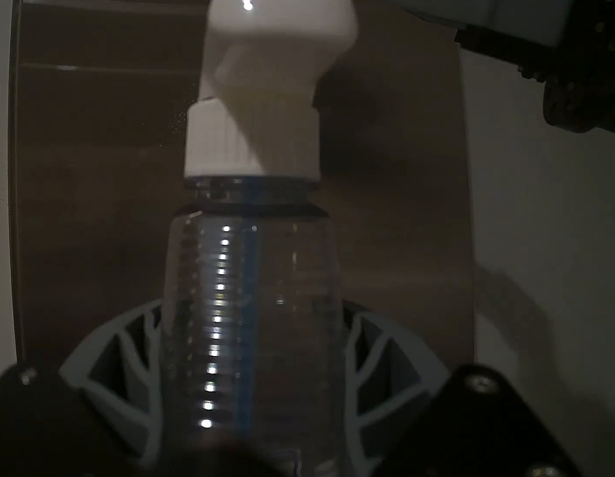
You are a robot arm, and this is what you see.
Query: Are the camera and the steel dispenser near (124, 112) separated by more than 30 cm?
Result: No
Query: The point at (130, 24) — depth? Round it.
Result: 22 cm
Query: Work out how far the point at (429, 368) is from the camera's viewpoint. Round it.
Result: 9 cm
